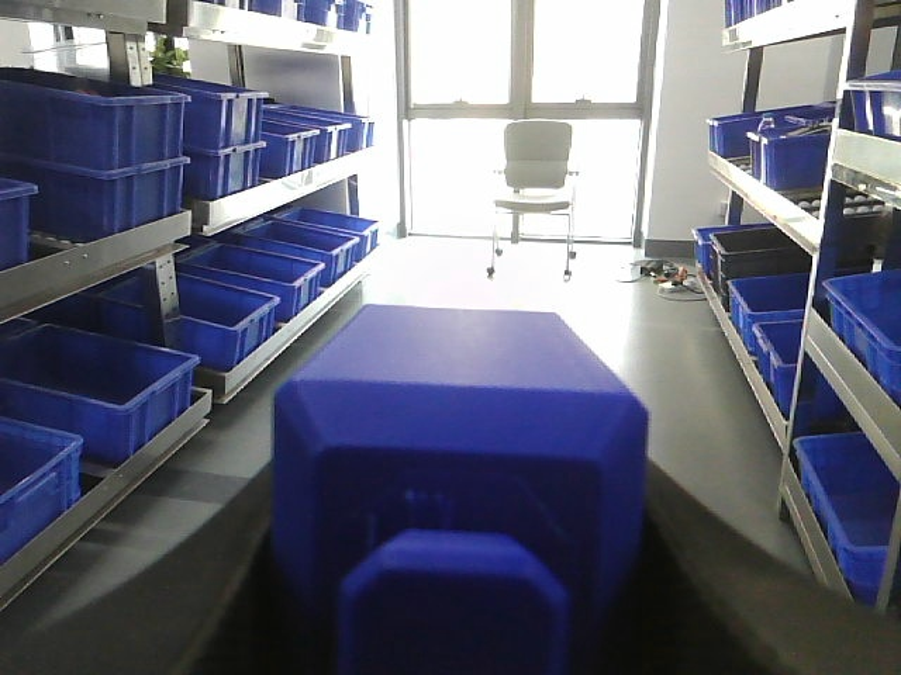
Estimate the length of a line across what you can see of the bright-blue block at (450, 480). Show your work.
Real size ≈ 4.4 cm
Edges: (275, 469), (642, 493)
Apparent size = sqrt((642 - 275)^2 + (493 - 469)^2) = 368 px
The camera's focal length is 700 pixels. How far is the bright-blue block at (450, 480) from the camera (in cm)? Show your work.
Distance = focal length * real size / apparent size = 700 * 4.4 / 368 = 8.4 cm
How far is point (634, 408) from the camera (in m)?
0.083
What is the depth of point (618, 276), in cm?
406.9
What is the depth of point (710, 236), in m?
3.048
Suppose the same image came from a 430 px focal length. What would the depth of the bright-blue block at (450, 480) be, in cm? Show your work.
Distance = focal length * real size / apparent size = 430 * 4.4 / 368 = 5.1 cm
